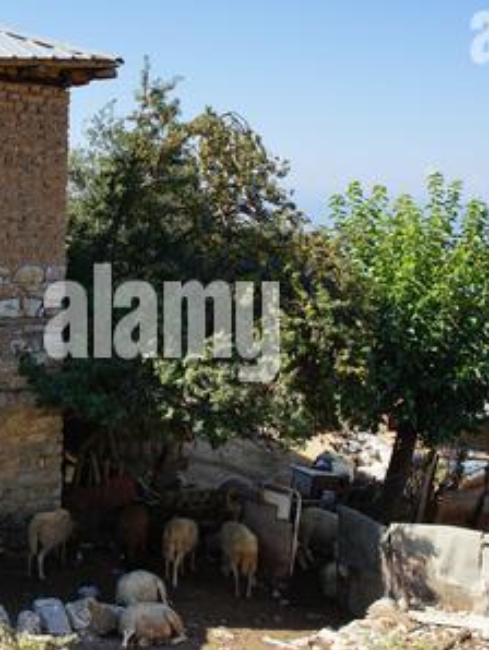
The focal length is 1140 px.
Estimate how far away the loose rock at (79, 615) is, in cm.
1066.4
